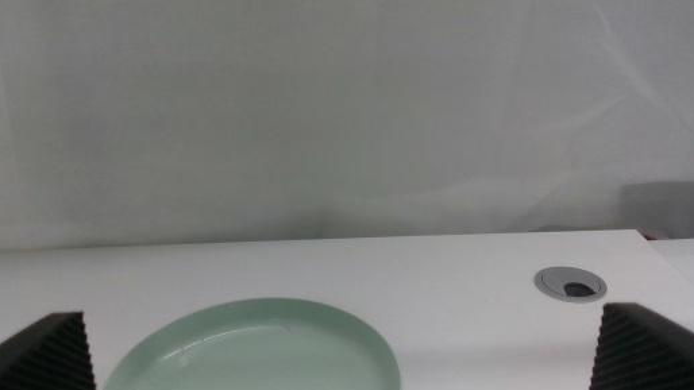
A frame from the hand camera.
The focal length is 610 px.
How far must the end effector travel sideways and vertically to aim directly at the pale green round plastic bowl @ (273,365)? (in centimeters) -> left by 4.2 and down by 19.2
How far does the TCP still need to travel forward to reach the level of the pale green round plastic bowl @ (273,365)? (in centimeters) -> 25.6
